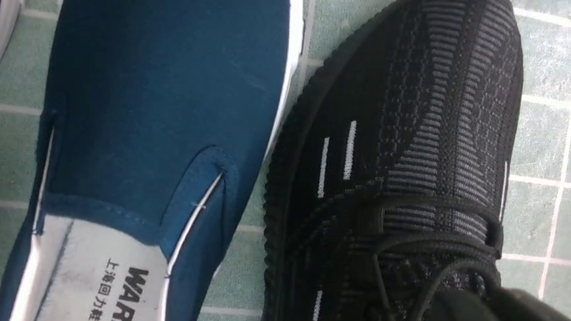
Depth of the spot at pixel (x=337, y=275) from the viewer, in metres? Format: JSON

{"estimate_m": 0.21}

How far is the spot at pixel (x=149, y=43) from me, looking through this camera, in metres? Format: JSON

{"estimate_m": 0.19}

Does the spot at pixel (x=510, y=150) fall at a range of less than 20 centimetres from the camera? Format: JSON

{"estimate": false}

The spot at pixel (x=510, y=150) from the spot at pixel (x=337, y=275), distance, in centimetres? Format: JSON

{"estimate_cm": 9}

